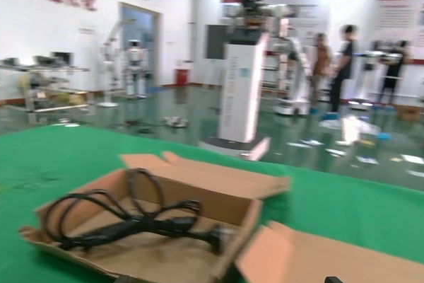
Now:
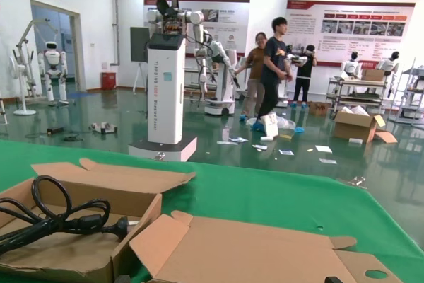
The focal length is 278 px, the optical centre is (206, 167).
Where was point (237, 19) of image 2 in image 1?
[318, 14]
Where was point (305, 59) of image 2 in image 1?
[396, 56]
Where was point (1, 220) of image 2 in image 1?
[91, 211]
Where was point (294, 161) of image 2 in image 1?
[375, 171]
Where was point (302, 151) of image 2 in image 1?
[388, 160]
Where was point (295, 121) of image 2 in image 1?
[379, 126]
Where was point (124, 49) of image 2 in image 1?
[199, 46]
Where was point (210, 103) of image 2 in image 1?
[281, 102]
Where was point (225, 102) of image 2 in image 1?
[298, 102]
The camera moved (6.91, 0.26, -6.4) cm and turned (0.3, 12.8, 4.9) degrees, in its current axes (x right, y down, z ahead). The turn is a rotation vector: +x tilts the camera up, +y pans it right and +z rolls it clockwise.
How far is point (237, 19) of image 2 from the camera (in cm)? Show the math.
Same point in image 1: (318, 14)
Lens distortion: small
With the camera's turn undone = (318, 14) rotated by (-0.3, -12.8, -4.9) degrees = (238, 18)
Parallax in x = 238 − 237 = 1 px, too small to triangulate
Depth by eye ≈ 629.9 cm
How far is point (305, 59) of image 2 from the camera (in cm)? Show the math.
Same point in image 1: (396, 56)
Lens distortion: small
With the camera's turn undone = (396, 56) rotated by (-0.3, -12.8, -4.9) degrees = (307, 58)
Parallax in x = 307 − 305 = 2 px, too small to triangulate
Depth by eye ≈ 605.8 cm
